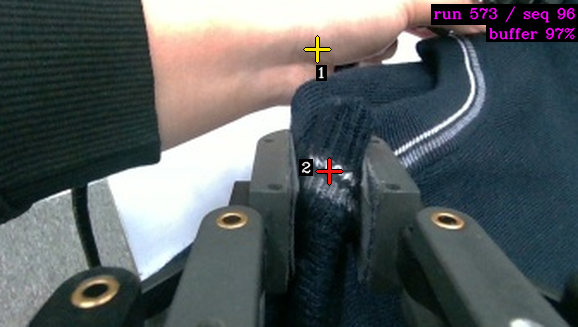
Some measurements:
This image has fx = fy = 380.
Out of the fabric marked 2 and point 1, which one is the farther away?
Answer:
point 1
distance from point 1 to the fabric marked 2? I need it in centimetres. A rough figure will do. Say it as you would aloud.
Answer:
nine centimetres
